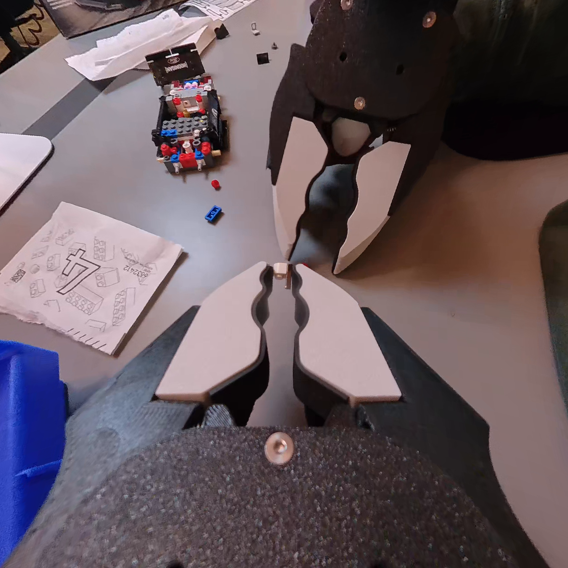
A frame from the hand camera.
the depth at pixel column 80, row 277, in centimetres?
19.4 centimetres
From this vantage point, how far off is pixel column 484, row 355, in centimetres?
15.9 centimetres
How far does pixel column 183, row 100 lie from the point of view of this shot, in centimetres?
26.7 centimetres
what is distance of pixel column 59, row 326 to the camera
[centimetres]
17.9 centimetres
